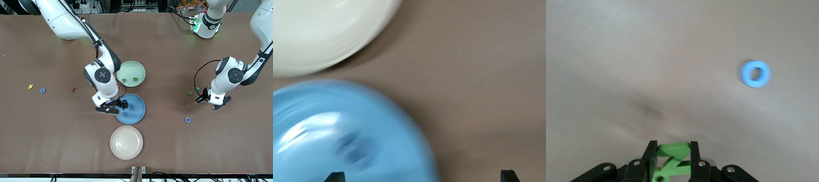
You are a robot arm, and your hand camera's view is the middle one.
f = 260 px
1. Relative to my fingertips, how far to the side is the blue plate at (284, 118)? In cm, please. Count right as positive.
-14
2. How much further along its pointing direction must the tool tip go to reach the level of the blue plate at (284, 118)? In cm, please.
9
